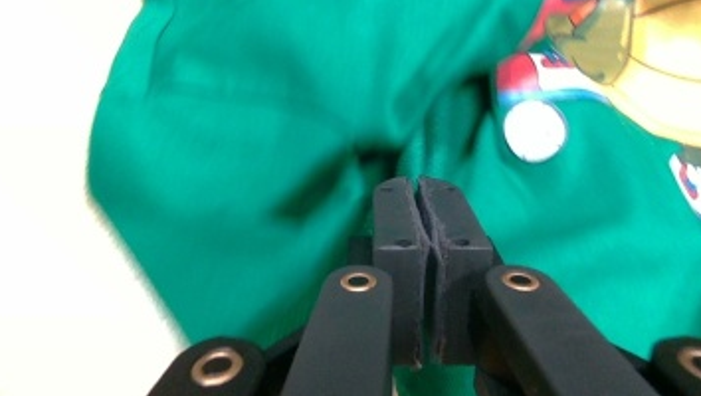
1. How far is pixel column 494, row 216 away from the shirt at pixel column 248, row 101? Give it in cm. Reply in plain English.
In the real scene, pixel column 494, row 216 and the shirt at pixel column 248, row 101 are separated by 9.0 centimetres, point to point.
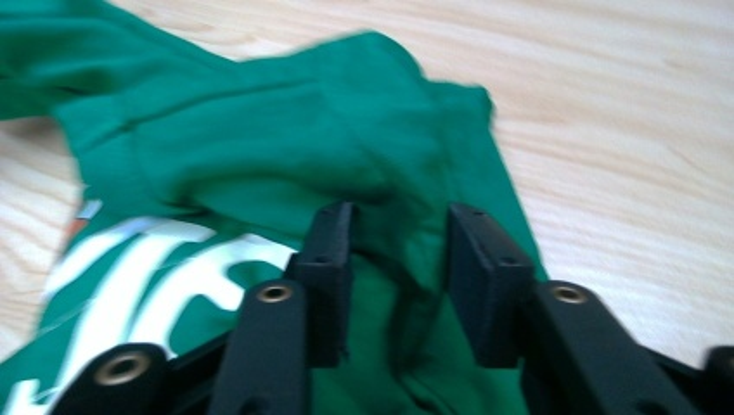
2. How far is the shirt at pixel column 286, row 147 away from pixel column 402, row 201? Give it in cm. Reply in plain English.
In the real scene, the shirt at pixel column 286, row 147 and pixel column 402, row 201 are separated by 5.2 centimetres, point to point.
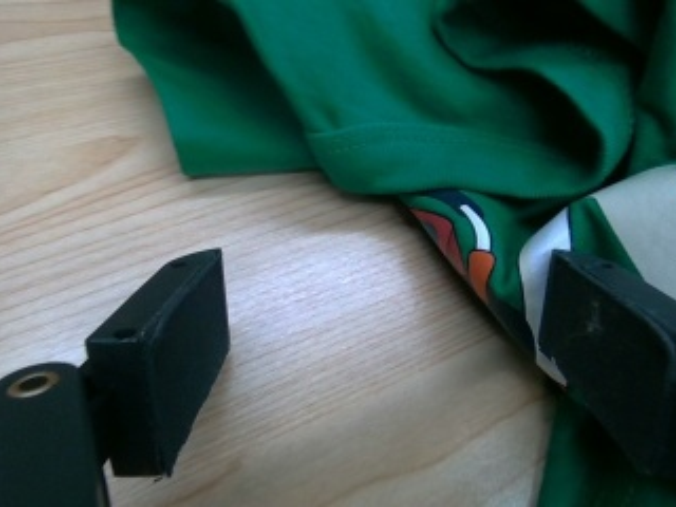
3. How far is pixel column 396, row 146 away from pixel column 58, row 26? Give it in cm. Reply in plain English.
In the real scene, pixel column 396, row 146 and pixel column 58, row 26 are separated by 12.3 centimetres, point to point.
